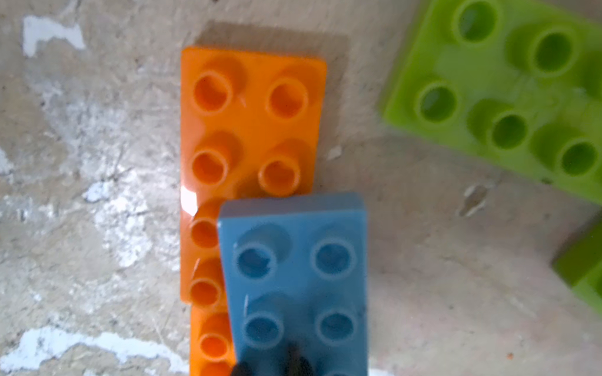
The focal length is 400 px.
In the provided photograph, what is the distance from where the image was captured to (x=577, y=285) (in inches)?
4.25

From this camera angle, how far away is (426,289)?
11.9cm

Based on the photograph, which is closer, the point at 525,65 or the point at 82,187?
the point at 525,65

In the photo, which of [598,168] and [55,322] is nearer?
[598,168]

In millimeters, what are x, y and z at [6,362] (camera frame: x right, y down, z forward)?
(-100, 55, 129)

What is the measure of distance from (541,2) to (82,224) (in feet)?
0.399

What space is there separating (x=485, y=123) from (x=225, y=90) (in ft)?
0.182

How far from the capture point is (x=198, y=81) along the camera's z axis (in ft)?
0.265

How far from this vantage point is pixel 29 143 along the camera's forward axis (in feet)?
0.326

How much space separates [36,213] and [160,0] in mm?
67

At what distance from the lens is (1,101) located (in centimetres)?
9.5

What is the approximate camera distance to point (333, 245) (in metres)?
0.088

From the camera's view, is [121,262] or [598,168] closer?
[598,168]

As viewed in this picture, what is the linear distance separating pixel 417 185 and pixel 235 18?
60 millimetres

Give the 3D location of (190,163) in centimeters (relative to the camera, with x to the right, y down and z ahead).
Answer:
(-2.5, -0.5, 8.8)

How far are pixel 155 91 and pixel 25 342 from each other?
0.306 ft

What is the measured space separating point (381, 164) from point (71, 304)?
10.1 cm

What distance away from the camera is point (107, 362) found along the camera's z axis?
12.9cm

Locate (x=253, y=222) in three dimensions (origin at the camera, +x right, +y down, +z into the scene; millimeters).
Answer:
(-10, 7, 85)

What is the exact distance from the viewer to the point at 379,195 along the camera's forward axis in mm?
107

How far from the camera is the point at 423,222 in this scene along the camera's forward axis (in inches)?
4.34
